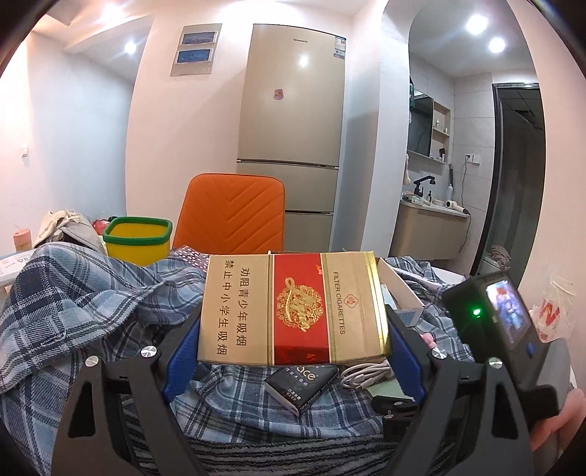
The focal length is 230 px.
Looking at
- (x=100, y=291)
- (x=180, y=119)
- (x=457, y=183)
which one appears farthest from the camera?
(x=457, y=183)

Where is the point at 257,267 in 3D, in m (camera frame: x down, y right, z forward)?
(0.011, -0.017, 0.112)

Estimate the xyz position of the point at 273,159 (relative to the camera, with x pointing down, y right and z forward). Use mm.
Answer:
(-420, -92, 1051)

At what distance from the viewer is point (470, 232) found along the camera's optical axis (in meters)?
1.614

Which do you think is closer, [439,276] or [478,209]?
[439,276]

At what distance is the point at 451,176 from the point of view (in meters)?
1.798

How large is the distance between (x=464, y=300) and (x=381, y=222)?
1359 millimetres

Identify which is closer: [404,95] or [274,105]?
[274,105]

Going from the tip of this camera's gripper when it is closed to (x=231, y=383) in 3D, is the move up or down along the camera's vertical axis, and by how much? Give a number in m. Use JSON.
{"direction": "down", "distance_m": 0.108}

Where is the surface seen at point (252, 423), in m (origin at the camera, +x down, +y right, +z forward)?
(0.152, -0.033, 0.145)

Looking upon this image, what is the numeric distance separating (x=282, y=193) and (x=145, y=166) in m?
1.346

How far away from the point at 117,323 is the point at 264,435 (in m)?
0.151

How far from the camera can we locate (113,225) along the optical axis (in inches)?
13.77

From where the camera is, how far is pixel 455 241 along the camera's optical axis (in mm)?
1566

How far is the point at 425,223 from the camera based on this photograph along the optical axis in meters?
1.413

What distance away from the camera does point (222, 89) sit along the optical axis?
1278 millimetres

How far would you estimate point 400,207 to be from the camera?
1.442 m

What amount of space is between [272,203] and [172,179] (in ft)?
3.874

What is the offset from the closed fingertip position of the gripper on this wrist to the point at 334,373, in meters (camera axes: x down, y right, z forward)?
(0.099, 0.044, 0.073)

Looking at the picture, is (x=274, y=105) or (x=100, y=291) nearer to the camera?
(x=100, y=291)

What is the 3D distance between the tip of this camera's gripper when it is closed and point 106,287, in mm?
155

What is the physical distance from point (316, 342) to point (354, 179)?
1539 mm

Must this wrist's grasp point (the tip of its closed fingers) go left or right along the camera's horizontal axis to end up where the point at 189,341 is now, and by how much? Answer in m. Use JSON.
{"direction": "left", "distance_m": 0.043}

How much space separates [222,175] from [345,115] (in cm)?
129.5

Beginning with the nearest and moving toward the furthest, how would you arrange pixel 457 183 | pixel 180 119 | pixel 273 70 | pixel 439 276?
pixel 439 276, pixel 273 70, pixel 180 119, pixel 457 183

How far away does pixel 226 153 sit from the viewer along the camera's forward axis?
1.462 meters

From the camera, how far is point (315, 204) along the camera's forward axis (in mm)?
1173
